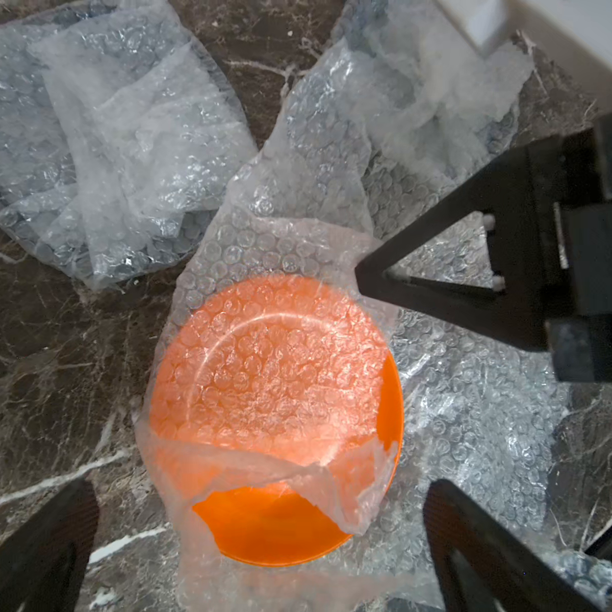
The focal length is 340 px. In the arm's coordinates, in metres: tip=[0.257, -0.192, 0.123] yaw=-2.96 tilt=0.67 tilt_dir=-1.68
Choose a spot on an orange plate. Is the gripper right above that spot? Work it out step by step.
Orange plate: at (277, 397)
Spot straight below the gripper: (218, 435)
Error right in the image ≈ 0.032 m
Error up in the image ≈ 0.019 m
Image right, in the arm's axes = (cos(yaw), sin(yaw)) = (cos(-2.96), sin(-2.96)) = (-0.984, -0.181)
Image up, in the arm's axes = (-sin(yaw), cos(yaw)) = (0.181, -0.984)
Move = error right * image right + error up * image up = 0.032 * (-0.984, -0.181) + 0.019 * (0.181, -0.984) = (-0.028, -0.024) m
Target = tip + move = (0.257, -0.192) + (-0.028, -0.024) = (0.229, -0.216) m
Distance to move = sqrt((-0.028)^2 + (-0.024)^2) = 0.037 m
Lined up (within 0.02 m)? 0.037 >= 0.02, so no
